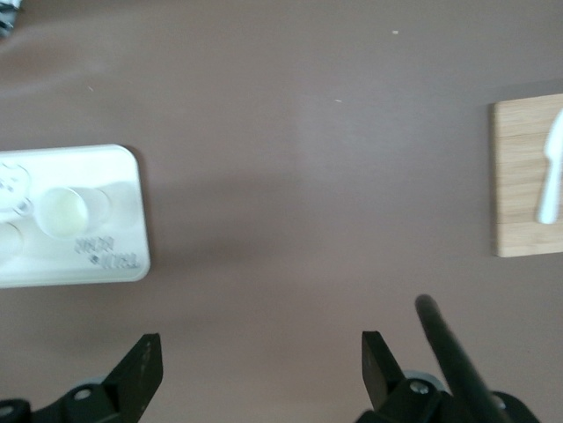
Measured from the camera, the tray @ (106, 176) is 541 mm away.
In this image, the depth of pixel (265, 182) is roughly 537 mm.
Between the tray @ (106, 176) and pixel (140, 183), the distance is 54 mm.
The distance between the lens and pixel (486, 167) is 521 mm.
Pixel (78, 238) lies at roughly 561 mm from the camera.
